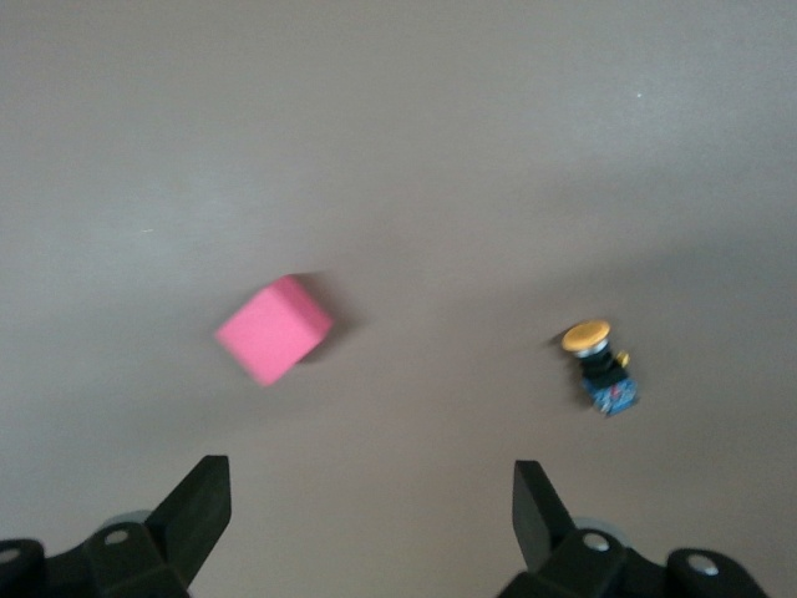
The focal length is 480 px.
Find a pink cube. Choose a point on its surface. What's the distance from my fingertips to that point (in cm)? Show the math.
Where the fingertips would meet: at (372, 486), depth ≈ 16.4 cm
Pink cube: at (274, 330), depth ≈ 37.5 cm
Forward = object depth − fingertip depth = 37.5 − 16.4 = 21.1 cm
Right of the fingertips ≈ -8.9 cm
Down from the fingertips ≈ -4.2 cm
Total distance = √(forward² + right² + down²) = √(21.1² + (-8.9)² + (-4.2)²) = 23.3 cm
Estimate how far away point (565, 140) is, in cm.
39.7
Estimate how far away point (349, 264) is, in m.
0.42
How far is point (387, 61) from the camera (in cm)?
38.8
